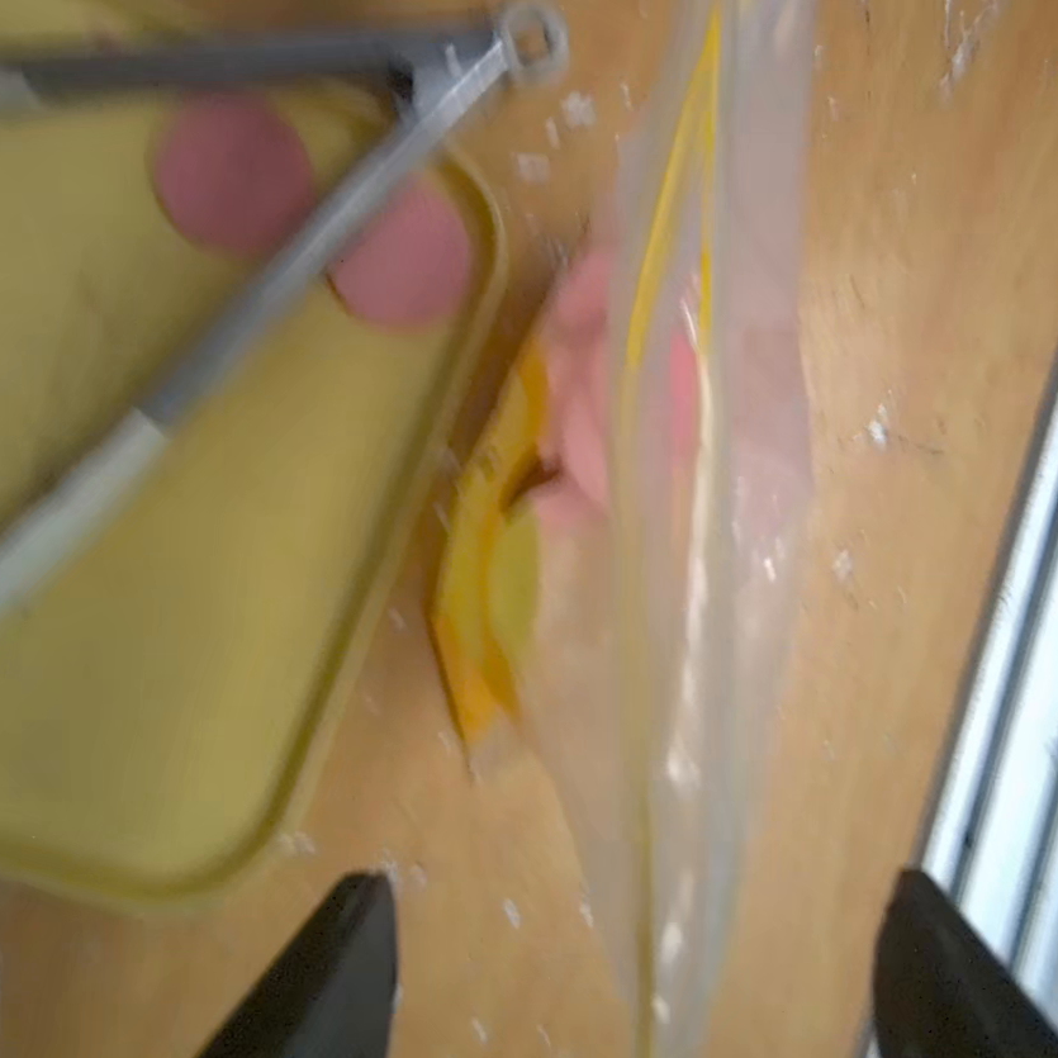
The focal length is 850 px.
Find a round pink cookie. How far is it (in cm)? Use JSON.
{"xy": [229, 175], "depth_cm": 25.5}
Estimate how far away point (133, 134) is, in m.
0.251
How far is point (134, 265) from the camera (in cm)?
24.8
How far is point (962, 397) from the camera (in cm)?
31.5
